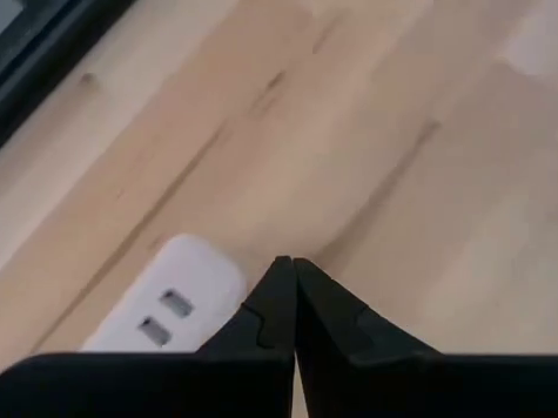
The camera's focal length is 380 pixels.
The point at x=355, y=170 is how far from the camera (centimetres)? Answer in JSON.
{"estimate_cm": 19.1}
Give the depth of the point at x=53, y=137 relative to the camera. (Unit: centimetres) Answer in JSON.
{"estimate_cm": 20.5}
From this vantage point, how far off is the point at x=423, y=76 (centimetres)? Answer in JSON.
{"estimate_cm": 19.9}
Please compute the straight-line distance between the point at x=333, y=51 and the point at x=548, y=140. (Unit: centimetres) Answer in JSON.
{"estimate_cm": 11.4}
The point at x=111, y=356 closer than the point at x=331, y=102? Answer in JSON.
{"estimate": true}
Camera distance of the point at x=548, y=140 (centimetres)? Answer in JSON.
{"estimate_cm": 18.8}
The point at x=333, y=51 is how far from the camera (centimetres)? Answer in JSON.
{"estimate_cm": 20.5}
